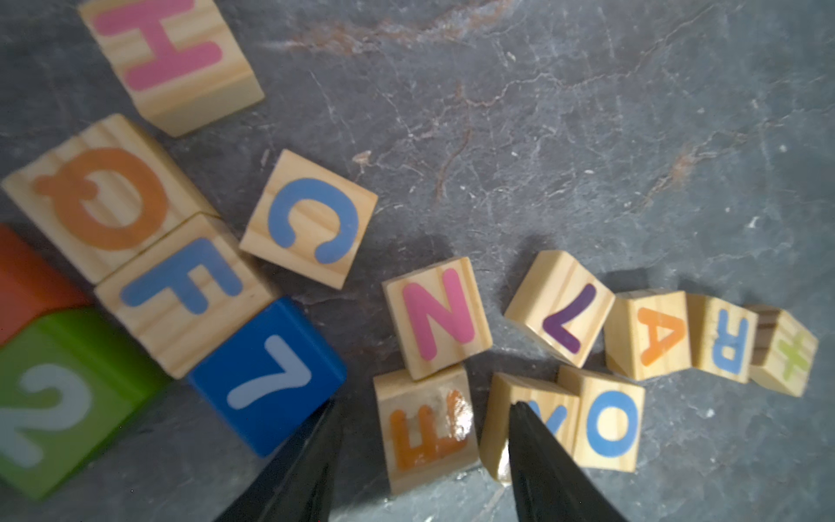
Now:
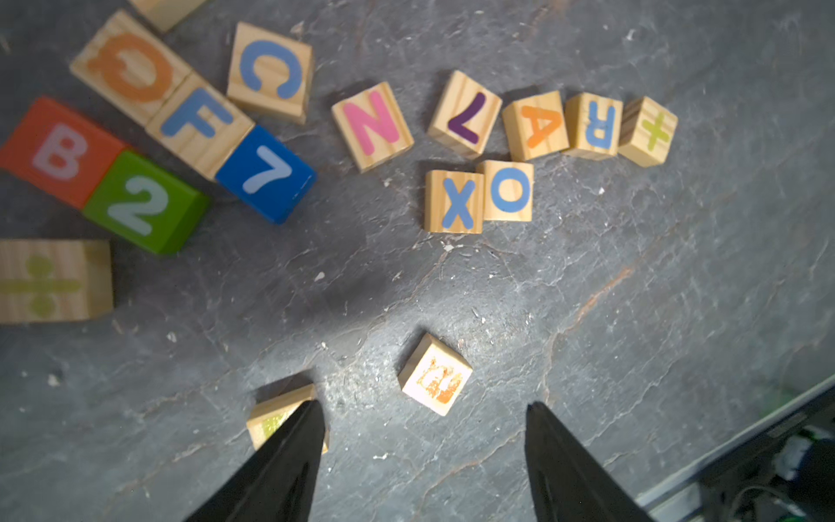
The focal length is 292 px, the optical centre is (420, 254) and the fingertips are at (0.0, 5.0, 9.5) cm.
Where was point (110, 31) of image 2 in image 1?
[88, 141]
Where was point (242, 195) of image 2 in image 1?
[222, 410]
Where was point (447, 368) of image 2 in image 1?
out of view
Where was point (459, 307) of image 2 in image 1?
out of view
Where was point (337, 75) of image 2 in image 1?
[401, 224]
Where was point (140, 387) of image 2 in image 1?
out of view
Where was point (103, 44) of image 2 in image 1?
[71, 158]
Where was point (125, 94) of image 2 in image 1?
[80, 234]
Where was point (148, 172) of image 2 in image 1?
[72, 357]
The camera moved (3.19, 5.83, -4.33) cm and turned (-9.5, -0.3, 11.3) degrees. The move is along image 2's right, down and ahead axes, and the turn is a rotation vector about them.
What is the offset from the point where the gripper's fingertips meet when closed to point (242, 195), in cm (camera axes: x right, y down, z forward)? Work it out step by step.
In image 1: (222, 410)
Lens distortion: small
Without the rotation = (222, 410) rotated by (9.5, 0.3, -11.3) degrees = (267, 384)
Disparity in y = 384 - 195 = 189 px
Pixels from centre = 384 - 254 = 130 px
Depth = (focal length · move down - pixels from centre · move ahead) / disparity = (292 · 5.83 - 130 · (-4.33)) / 189 = (1702.36 - (-562.9)) / 189 = 2265.26 / 189 = 12.0 cm
Right of the camera = (x - centre x) · depth / focal length = (242 - 420) · 12.0 / 292 = -7.3 cm
Down from the camera = (y - centre y) · depth / focal length = (195 - 254) · 12.0 / 292 = -2.4 cm
Offset = (right, down, depth) - fingertips = (-7.3, -2.4, 12.0) - (0.0, 5.0, 9.5) = (-7.3, -7.4, 2.5) cm
Between the fingers? no
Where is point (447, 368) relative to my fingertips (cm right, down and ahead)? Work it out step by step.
In image 1: out of view, so can't triangulate
Depth ≈ 15.8 cm
Right of the camera ≈ 1.4 cm
Down from the camera ≈ 5.8 cm
Offset = (right, down, depth) - fingertips = (1.4, 5.8, 15.8) - (0.0, 5.0, 9.5) = (1.4, 0.8, 6.3) cm
Between the fingers? no
